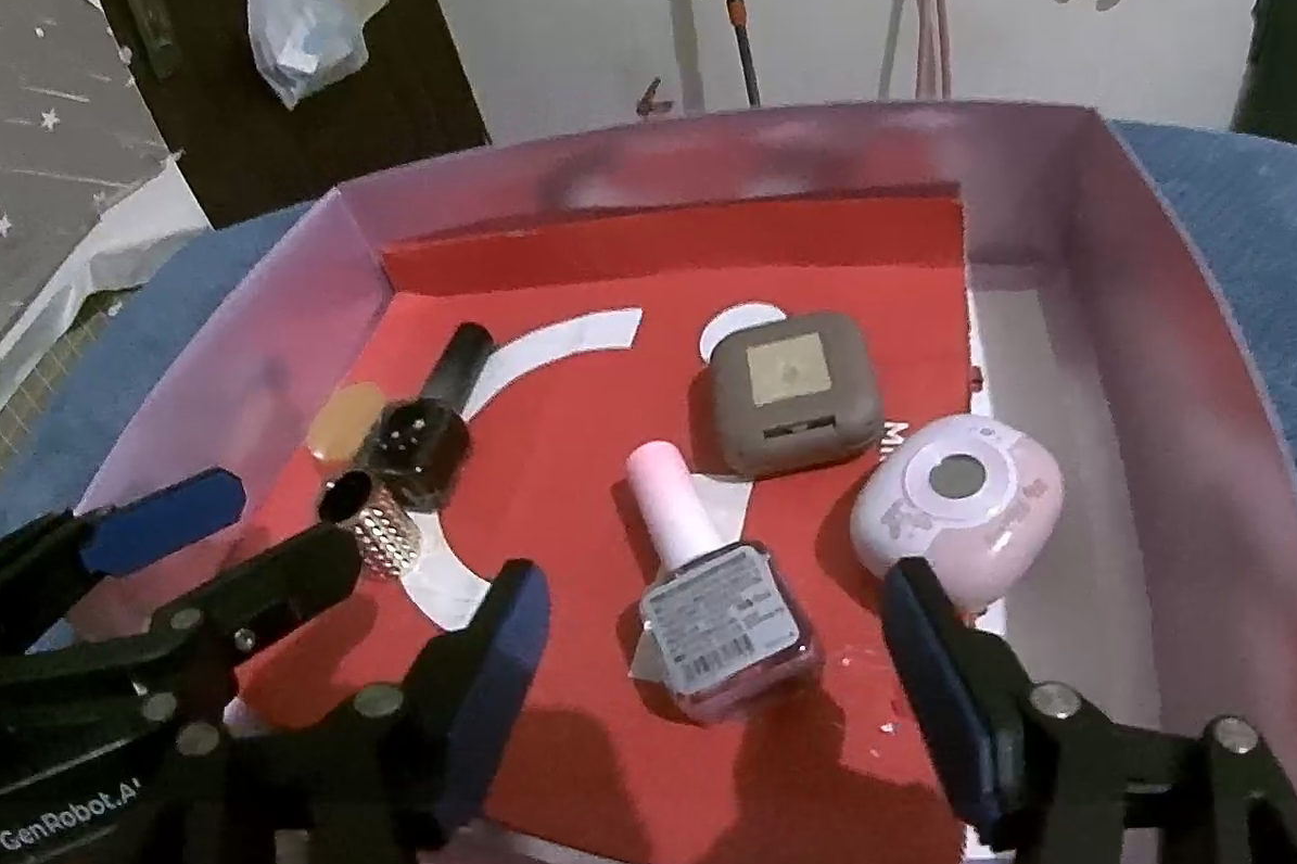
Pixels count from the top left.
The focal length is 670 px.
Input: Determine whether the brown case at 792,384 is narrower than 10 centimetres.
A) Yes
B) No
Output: A) Yes
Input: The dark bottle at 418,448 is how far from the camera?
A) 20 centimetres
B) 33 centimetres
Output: A) 20 centimetres
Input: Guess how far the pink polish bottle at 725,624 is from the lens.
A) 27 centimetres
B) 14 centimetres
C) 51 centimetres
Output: B) 14 centimetres
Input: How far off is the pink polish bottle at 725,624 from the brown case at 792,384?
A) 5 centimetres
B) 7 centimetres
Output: B) 7 centimetres
